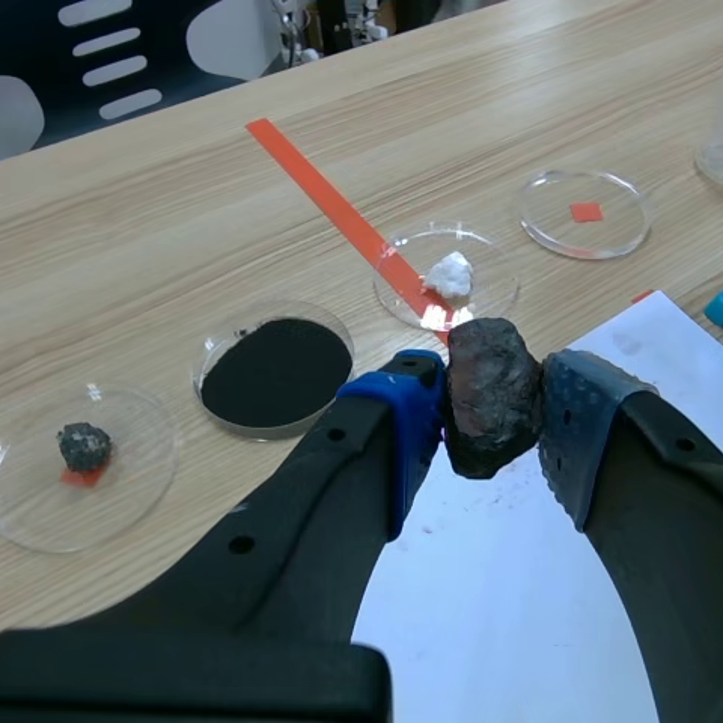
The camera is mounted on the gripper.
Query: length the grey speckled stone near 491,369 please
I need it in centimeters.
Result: 3.6 cm
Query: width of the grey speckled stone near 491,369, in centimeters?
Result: 2.2 cm
